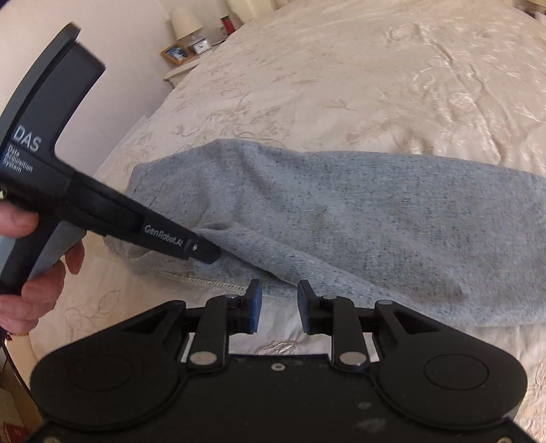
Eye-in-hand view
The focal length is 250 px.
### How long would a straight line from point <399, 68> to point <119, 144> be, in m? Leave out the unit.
1.445

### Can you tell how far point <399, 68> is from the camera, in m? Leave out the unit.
0.403

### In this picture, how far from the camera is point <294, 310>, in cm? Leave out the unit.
22.3

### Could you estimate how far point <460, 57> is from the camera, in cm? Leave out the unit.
37.5

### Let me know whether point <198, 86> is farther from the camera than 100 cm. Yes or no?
no

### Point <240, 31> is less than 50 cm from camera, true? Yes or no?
no

